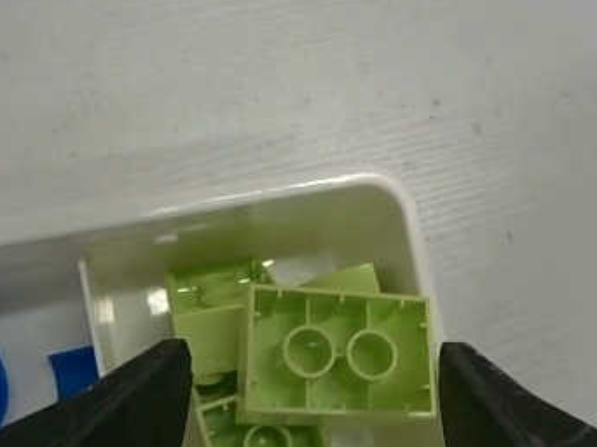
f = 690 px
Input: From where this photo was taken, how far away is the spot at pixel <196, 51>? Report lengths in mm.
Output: 254
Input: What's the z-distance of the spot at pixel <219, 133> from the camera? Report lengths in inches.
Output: 9.8
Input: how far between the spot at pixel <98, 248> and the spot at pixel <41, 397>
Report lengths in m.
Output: 0.061
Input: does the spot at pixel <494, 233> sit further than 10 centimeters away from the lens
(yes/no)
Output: Yes
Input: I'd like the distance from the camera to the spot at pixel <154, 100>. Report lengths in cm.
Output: 24.7
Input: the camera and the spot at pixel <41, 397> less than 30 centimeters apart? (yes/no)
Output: Yes
